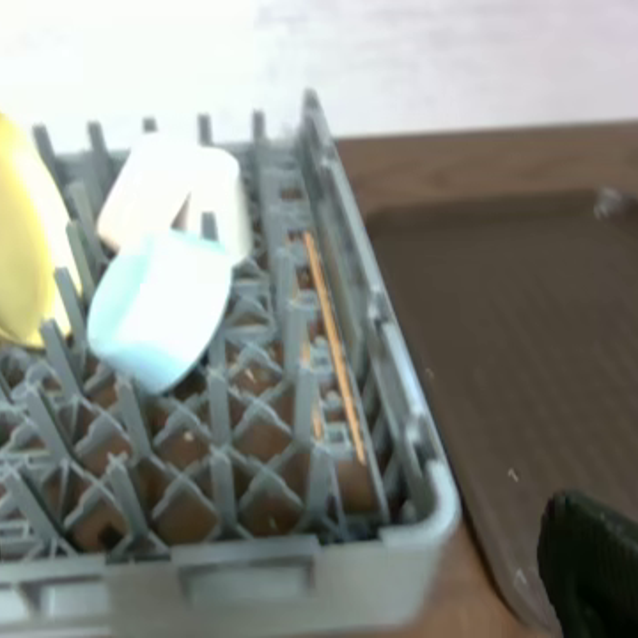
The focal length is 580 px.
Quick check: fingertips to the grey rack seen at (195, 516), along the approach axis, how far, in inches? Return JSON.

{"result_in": 7.8}

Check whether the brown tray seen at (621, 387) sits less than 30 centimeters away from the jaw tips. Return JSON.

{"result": false}

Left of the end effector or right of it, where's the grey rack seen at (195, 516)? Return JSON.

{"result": "left"}

